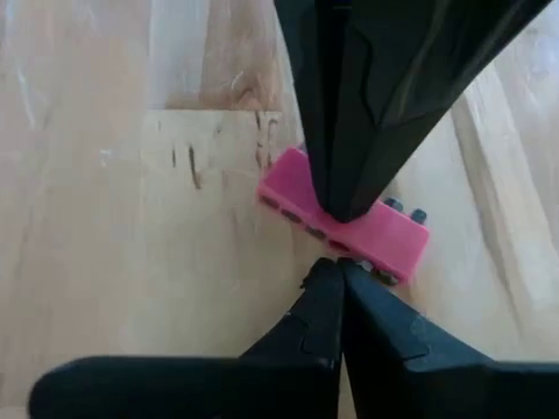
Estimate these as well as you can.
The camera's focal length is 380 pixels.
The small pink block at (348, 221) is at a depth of 10.0 cm.
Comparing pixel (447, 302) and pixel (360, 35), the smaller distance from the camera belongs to pixel (360, 35).
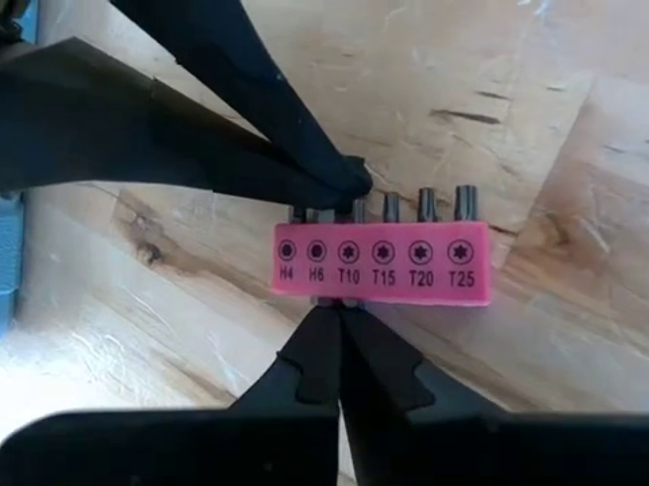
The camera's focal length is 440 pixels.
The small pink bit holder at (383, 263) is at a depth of 9.7 cm.
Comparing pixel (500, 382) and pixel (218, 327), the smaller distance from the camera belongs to pixel (500, 382).
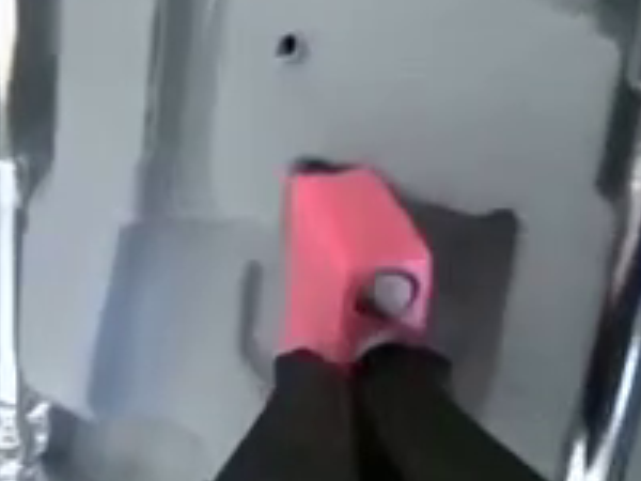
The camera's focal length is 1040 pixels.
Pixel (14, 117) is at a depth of 15.5 cm.
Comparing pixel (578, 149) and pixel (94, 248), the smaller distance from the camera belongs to pixel (578, 149).
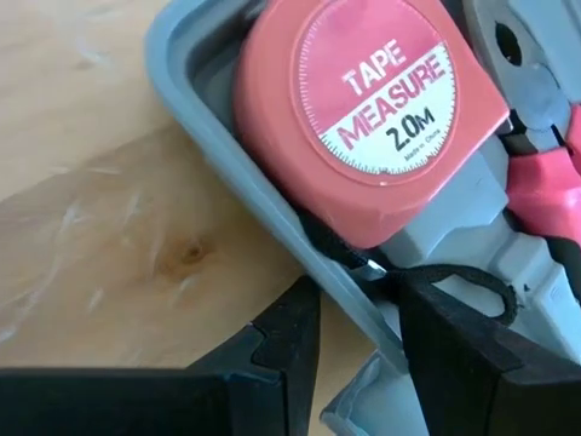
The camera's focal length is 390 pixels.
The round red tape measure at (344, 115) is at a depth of 7.8 cm.
